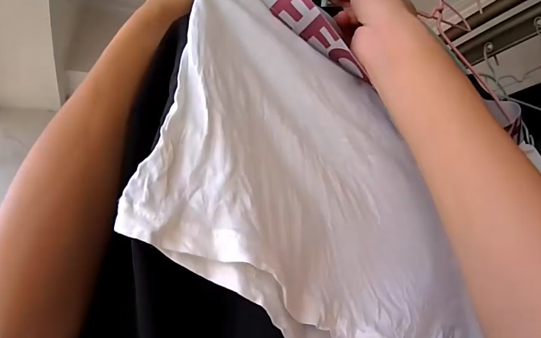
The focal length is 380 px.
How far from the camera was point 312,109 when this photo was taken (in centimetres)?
25.1

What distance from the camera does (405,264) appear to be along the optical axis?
232 mm

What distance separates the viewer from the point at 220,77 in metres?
0.218

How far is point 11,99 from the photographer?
1.100 meters

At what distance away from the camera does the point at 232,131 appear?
0.199m

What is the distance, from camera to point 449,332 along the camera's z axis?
234 mm

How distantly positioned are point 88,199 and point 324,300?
0.457 feet

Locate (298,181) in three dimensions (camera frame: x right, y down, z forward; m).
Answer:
(0.016, 0.007, 0.222)

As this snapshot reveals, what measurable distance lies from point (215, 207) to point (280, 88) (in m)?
0.111

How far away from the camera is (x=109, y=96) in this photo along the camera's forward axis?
0.720ft

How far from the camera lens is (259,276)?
17.0cm

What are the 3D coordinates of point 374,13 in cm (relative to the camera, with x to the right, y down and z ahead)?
(7.4, -11.4, 25.0)

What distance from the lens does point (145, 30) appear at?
0.833 feet

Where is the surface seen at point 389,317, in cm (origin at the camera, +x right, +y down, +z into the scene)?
(7.2, 8.5, 20.6)
